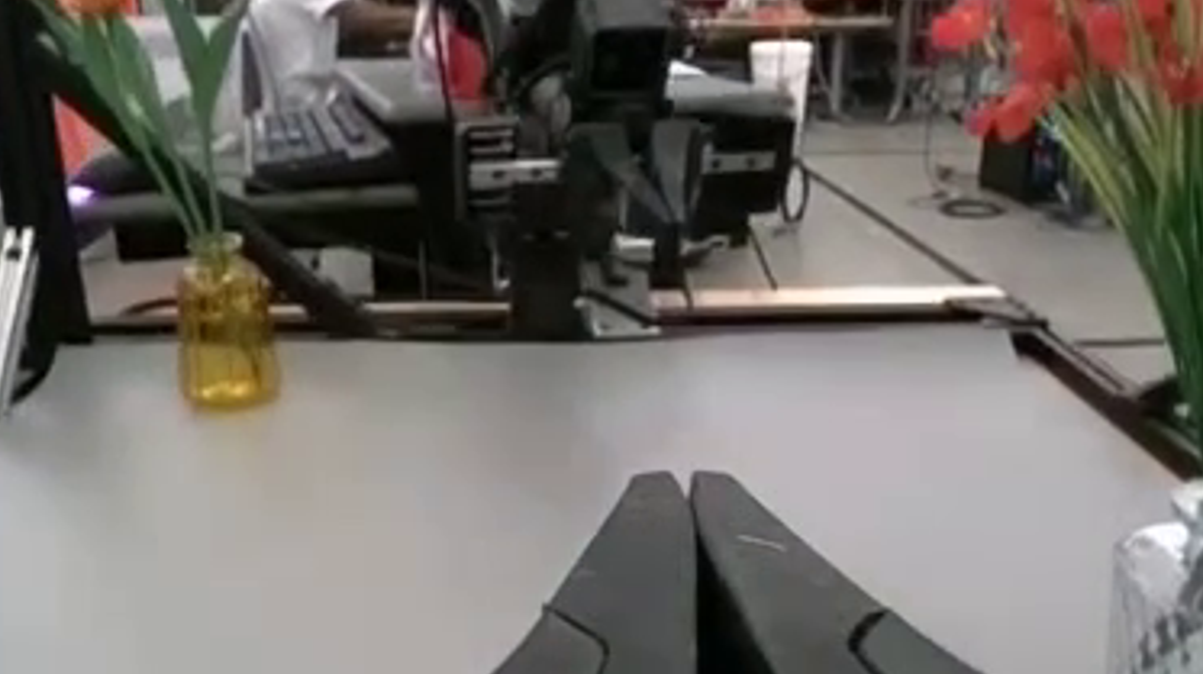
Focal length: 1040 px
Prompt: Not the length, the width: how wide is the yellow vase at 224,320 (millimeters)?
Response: about 60 mm

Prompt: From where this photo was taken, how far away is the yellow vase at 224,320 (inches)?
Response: about 27.8 in

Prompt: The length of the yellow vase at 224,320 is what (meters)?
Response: about 0.119 m

